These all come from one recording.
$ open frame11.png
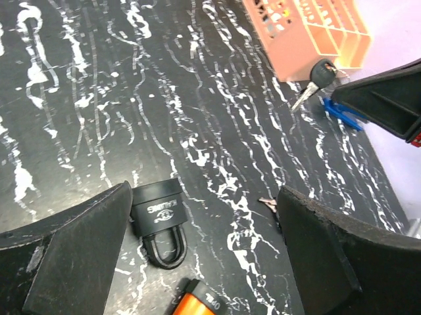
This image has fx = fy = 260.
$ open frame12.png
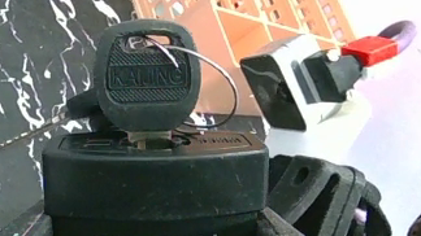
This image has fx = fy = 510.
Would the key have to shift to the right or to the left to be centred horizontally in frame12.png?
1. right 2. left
1. right
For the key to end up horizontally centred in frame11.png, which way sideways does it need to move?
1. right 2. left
2. left
